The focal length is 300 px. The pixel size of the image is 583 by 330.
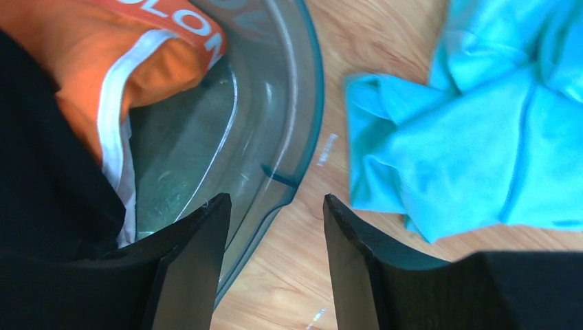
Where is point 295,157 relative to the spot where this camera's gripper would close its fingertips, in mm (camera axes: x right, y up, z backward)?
(11, 23, -65)

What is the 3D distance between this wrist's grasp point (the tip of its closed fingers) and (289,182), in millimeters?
70

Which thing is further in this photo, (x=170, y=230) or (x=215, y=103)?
(x=215, y=103)

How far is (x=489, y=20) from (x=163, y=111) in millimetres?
206

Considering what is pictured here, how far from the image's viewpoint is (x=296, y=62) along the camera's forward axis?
194 mm

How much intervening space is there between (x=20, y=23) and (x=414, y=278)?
195mm

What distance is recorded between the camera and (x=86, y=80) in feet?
0.451

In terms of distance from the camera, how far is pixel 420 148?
192 mm

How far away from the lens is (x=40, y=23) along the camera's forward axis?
5.55 inches

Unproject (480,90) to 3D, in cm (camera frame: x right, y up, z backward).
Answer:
(12.8, 4.9, -19.6)

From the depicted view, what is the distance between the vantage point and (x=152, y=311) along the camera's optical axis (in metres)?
0.066

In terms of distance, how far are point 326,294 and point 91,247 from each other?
177mm

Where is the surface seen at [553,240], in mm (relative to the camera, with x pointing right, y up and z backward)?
(250, -72, -276)

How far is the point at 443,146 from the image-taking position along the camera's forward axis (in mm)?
194

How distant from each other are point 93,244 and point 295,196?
0.425ft

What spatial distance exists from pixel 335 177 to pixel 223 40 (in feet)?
0.400

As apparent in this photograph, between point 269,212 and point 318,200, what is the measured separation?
0.038 metres

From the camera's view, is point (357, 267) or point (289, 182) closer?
point (357, 267)

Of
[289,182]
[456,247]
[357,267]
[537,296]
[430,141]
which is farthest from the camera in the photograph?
[456,247]

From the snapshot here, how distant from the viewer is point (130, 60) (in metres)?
0.139

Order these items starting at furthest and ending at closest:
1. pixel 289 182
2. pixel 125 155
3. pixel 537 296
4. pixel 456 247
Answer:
pixel 456 247 → pixel 289 182 → pixel 125 155 → pixel 537 296

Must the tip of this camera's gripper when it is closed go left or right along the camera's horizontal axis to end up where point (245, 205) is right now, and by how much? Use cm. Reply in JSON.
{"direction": "left", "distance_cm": 2.6}

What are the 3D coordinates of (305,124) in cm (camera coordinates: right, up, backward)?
(1.2, 2.7, -20.8)

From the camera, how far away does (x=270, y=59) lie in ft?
0.629

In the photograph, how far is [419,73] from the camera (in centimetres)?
21.5

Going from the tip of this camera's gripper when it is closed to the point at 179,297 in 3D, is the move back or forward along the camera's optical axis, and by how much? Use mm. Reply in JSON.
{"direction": "back", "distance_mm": 67}
